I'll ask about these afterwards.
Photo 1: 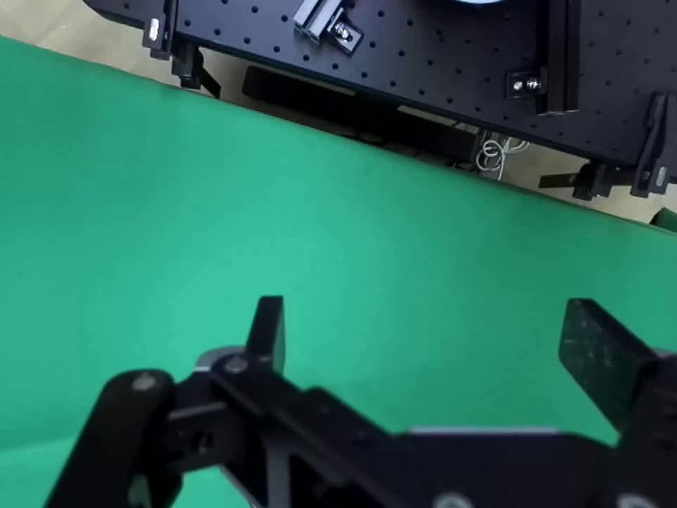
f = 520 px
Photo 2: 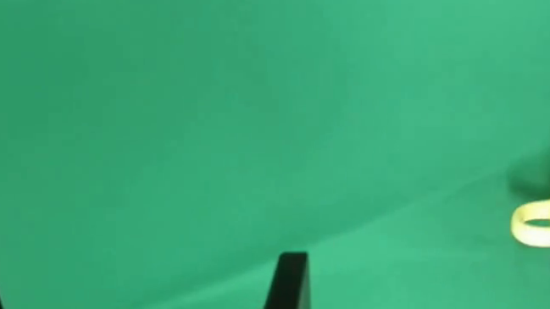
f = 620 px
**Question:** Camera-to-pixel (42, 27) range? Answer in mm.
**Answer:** 622 millimetres

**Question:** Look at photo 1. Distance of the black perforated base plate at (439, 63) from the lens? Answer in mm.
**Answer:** 551 millimetres

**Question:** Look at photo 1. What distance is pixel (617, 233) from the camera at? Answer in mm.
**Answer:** 594 millimetres

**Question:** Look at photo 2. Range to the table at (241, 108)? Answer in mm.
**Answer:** 589 millimetres

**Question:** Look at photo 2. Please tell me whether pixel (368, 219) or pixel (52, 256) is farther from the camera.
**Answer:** pixel (52, 256)

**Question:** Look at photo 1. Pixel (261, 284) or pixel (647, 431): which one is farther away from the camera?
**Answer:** pixel (261, 284)

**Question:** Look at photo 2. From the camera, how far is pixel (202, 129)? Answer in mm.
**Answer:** 609 millimetres

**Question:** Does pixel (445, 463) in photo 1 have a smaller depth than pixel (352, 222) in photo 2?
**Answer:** yes

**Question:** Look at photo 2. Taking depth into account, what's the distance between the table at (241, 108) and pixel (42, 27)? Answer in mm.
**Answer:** 199 millimetres

